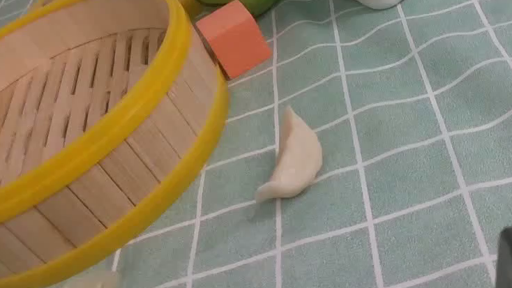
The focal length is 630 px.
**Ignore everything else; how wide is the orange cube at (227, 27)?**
3.6 centimeters

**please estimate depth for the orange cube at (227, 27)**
42.7 centimeters

